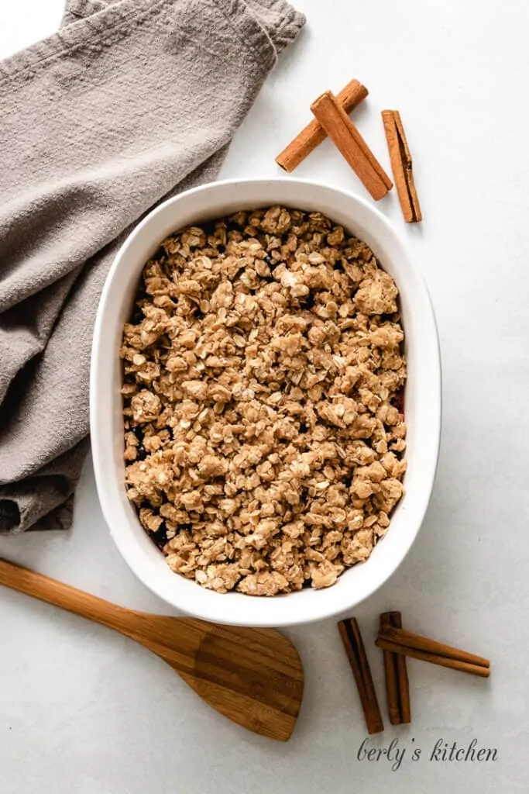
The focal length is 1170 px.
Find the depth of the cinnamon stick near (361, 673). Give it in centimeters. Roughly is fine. 84 centimeters.
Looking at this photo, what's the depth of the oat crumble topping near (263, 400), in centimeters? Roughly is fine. 75 centimeters.
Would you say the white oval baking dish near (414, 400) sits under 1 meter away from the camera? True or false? True.
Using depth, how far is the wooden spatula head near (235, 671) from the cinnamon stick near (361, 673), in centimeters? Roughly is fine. 9 centimeters.
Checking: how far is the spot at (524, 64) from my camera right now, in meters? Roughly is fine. 0.86 meters.
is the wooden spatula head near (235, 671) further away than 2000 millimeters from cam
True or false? False.
